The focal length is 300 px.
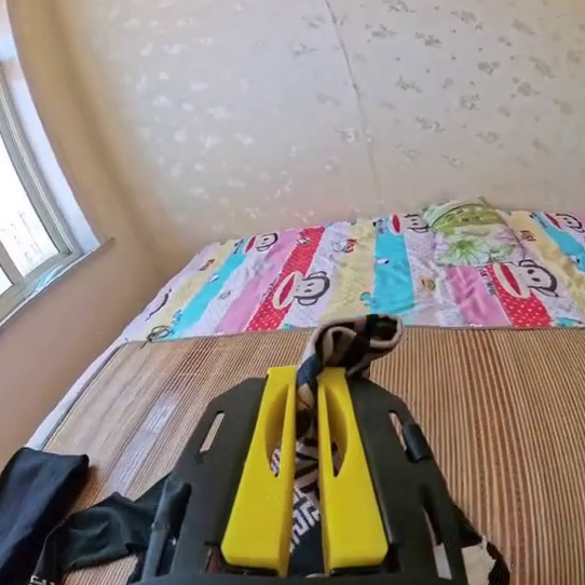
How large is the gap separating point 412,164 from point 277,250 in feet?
2.339

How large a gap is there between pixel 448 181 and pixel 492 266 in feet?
1.827

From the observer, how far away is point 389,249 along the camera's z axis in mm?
1116

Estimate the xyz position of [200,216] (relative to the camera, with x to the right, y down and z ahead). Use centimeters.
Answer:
(-52.1, -45.1, 171.4)

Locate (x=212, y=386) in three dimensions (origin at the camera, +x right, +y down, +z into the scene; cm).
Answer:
(-20.0, 22.3, 70.0)

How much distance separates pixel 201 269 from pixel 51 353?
863mm

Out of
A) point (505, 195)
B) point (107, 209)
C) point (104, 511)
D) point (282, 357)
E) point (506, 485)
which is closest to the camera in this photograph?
point (506, 485)

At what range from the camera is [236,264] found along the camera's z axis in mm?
1385

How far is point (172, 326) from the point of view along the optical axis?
1064mm

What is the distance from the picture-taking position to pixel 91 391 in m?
0.855

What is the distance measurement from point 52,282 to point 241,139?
116.1 cm

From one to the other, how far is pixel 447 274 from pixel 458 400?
0.519m

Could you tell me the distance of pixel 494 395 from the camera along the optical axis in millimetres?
464

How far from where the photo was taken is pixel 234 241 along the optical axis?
1.676m

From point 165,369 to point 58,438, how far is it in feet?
1.371

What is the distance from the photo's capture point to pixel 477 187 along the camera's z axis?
1.194 metres

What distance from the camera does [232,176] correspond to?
5.071ft

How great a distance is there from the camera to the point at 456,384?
51.4 centimetres

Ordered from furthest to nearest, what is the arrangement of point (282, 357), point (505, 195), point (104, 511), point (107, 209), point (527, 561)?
point (107, 209) > point (505, 195) > point (282, 357) > point (104, 511) > point (527, 561)

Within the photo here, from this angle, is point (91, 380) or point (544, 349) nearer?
point (544, 349)

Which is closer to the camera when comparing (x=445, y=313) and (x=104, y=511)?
(x=104, y=511)

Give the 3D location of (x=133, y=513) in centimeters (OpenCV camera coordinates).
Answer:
(-30.7, 38.4, 41.1)

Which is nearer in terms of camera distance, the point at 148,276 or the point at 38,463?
the point at 38,463
